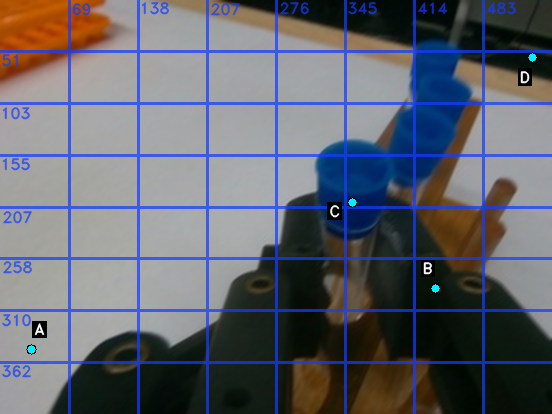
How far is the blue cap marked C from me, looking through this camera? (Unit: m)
0.069 meters
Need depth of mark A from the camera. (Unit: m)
0.195 meters
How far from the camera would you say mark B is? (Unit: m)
0.071 meters
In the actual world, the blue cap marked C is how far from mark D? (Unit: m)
2.148 meters
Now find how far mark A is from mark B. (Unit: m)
0.203 meters
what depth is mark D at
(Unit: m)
1.688 meters
